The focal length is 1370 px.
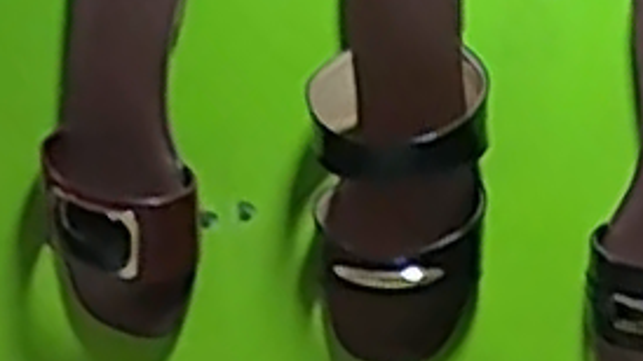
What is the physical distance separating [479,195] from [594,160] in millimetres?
61

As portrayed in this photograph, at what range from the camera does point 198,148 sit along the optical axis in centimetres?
71.2

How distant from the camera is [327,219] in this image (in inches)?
28.38

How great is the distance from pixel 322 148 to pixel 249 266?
4.12 inches

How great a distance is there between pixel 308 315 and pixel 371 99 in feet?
0.45

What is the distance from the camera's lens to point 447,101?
26.59 inches

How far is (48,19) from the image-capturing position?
2.368 ft

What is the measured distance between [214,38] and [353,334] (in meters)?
0.18

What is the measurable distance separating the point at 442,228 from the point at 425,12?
0.357 ft

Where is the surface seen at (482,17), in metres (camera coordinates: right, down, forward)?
(0.079, -0.080, 0.667)

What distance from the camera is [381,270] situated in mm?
690

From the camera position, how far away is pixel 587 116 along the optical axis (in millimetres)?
679

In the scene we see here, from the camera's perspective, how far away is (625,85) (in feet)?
2.22

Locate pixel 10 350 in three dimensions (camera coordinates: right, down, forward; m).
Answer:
(-0.180, 0.098, 0.806)

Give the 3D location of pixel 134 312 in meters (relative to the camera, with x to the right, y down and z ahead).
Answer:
(-0.101, 0.072, 0.748)

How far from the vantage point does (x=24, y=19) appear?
703 millimetres

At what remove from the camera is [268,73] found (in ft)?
2.27

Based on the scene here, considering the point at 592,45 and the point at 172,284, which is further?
the point at 172,284

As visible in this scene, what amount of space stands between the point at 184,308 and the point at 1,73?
0.16 metres

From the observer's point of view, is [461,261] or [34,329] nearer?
[461,261]

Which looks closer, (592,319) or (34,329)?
(592,319)
